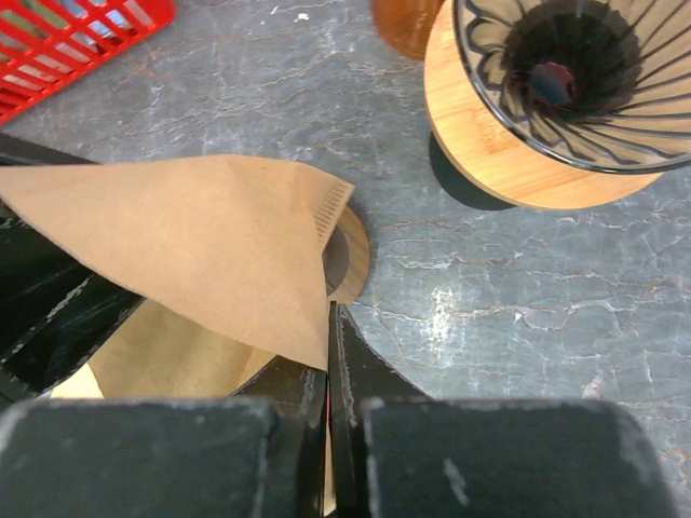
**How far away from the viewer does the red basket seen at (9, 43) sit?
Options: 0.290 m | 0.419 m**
0.290 m

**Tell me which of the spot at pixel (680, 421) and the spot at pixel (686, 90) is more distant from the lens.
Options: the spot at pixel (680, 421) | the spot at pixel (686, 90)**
the spot at pixel (680, 421)

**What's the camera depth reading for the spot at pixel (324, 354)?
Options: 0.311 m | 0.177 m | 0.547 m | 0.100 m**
0.100 m

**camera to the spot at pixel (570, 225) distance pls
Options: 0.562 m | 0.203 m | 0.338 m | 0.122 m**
0.338 m

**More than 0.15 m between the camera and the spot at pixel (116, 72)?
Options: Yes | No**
Yes

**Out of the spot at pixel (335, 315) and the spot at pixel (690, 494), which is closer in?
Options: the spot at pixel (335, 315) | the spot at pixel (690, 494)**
the spot at pixel (335, 315)

